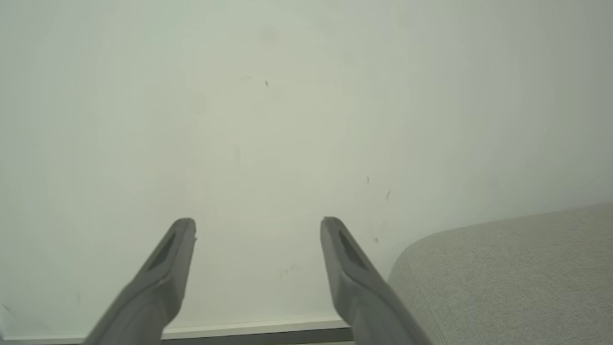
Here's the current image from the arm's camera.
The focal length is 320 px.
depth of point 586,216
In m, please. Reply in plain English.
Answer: It's 0.424m away.
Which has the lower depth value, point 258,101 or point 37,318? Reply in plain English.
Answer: It looks like point 258,101 is nearer.
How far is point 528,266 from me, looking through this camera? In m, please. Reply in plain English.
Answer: That's 0.351m.
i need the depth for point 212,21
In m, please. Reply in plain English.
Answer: The depth is 0.550m.
